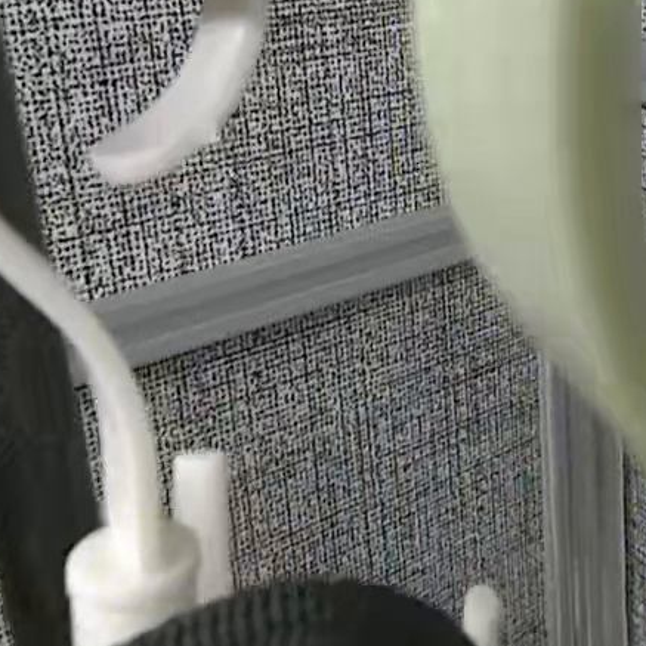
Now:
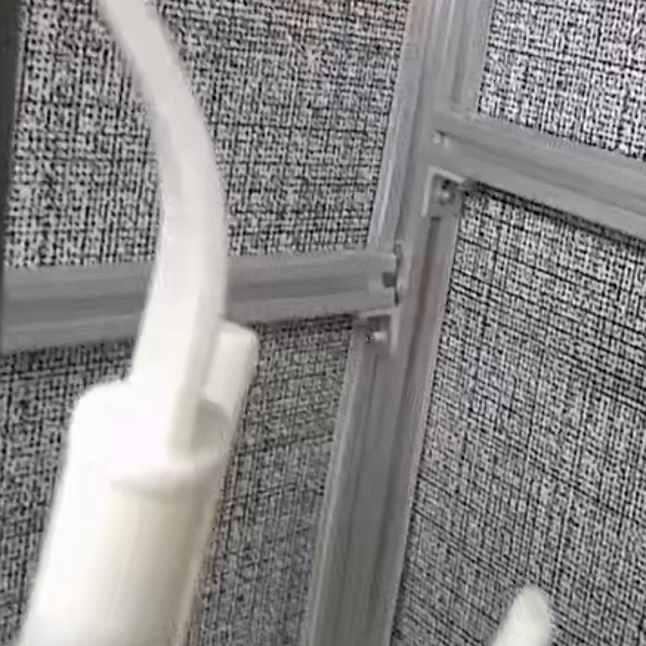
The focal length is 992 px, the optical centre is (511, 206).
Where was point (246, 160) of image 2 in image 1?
[402, 126]
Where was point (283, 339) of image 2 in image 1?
[469, 279]
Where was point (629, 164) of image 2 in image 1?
out of view
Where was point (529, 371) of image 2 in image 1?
out of view
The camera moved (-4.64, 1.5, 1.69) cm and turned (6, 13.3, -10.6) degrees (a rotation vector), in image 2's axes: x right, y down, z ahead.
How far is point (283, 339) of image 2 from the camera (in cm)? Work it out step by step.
In image 1: (469, 279)
Lens distortion: small, but non-square pixels can throw off triangulation
Depth by eye ≈ 54.1 cm
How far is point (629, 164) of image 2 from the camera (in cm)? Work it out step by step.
In image 1: out of view, so can't triangulate
Depth by eye ≈ 51.1 cm
